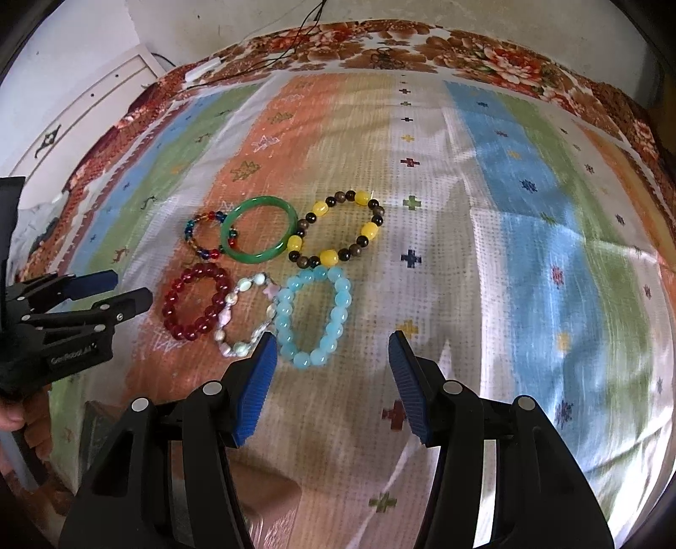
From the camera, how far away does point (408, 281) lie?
0.186 m

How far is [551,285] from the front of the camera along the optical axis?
16.4cm

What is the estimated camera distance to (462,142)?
26.5cm

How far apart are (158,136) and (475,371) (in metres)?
0.678

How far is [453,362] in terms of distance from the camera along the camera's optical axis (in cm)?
15.0

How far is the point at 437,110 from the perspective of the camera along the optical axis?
31.2cm

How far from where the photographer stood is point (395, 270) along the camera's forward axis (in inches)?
7.54

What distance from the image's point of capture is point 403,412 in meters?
0.138

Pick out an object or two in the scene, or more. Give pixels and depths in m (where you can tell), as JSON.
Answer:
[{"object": "striped cloth", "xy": [528, 254], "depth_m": 0.177}, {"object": "light blue bracelet", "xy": [313, 317]}]

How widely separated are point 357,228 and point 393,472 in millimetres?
183

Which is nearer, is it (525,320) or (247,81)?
(525,320)

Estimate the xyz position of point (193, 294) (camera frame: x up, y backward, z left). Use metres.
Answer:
(-0.016, -0.206, 0.128)

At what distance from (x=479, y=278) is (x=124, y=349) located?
31.9 centimetres

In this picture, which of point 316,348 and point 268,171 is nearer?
point 316,348

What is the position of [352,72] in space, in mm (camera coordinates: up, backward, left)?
(435, -426, -34)

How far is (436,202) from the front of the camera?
216mm

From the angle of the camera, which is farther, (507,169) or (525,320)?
(507,169)

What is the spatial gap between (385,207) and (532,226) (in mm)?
143
